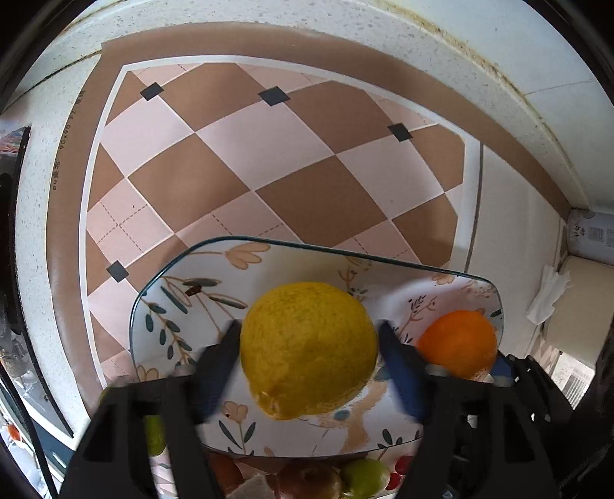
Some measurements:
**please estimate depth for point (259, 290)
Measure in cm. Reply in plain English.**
12.3 cm or so.

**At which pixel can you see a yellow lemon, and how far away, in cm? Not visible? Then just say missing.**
(309, 349), 7.4 cm

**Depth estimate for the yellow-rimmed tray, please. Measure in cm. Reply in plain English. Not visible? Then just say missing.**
missing

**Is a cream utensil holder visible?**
No.

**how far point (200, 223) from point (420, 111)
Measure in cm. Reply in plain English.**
roughly 16.3 cm

